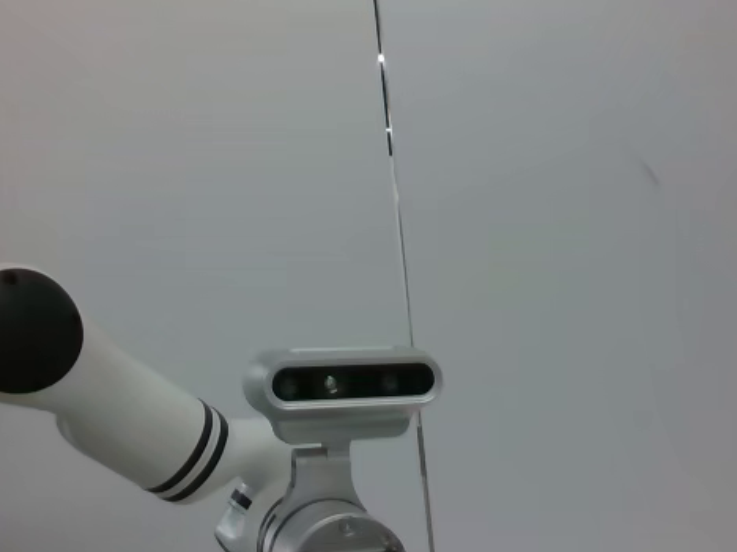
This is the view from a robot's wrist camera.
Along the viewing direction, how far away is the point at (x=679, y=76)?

Depth: 93.3 cm.

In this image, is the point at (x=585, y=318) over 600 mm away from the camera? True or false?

true

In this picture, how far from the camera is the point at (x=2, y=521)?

Close to 82.7 cm.

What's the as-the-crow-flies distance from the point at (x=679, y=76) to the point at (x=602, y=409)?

Estimated: 33.5 cm.

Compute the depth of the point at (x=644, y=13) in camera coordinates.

I'd estimate 93.5 cm.

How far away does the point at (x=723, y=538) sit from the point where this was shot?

89.6 cm from the camera.

